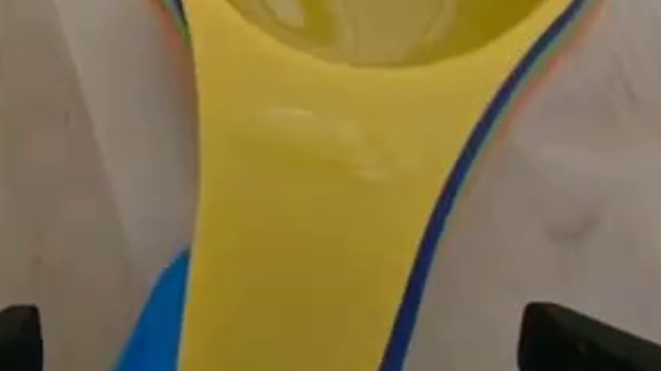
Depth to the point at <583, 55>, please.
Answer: ~0.186 meters
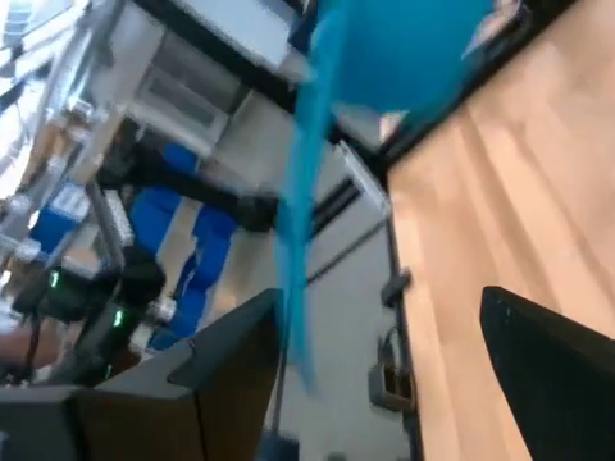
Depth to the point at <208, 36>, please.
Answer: ~0.614 meters
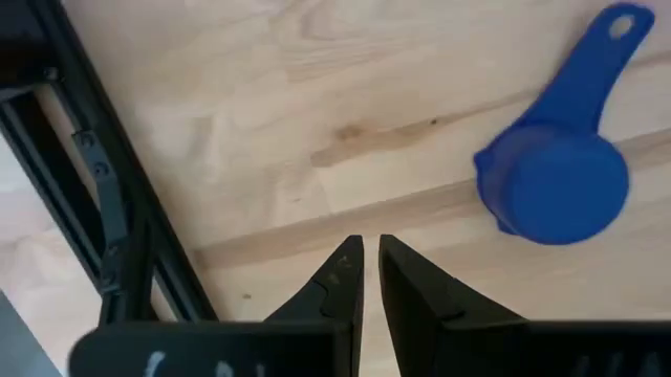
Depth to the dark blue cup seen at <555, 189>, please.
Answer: ~0.184 meters
